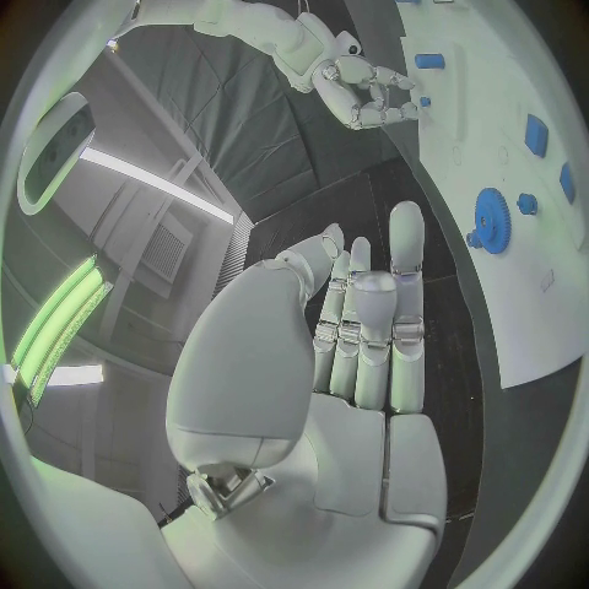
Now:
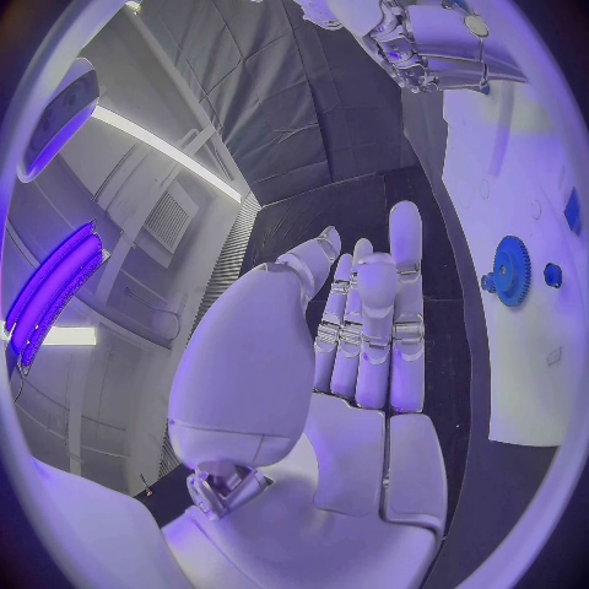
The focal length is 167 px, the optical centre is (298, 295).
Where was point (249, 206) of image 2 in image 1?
[242, 226]
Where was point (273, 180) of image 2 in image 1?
[262, 197]
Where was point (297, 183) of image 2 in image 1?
[286, 195]
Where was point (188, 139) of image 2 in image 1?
[176, 169]
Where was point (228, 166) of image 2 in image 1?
[218, 190]
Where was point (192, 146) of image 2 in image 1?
[181, 176]
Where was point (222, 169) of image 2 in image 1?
[212, 194]
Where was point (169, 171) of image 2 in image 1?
[161, 203]
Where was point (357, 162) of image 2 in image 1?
[341, 165]
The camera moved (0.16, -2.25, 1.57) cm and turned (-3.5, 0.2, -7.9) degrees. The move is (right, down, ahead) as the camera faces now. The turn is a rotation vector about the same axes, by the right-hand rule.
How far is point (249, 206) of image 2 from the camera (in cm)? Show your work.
Match in image 1: (242, 226)
Lens distortion: too large to triangulate
Depth by eye ≈ 152.6 cm
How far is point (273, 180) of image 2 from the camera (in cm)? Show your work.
Match in image 1: (262, 197)
Lens distortion: too large to triangulate
Depth by eye ≈ 121.3 cm
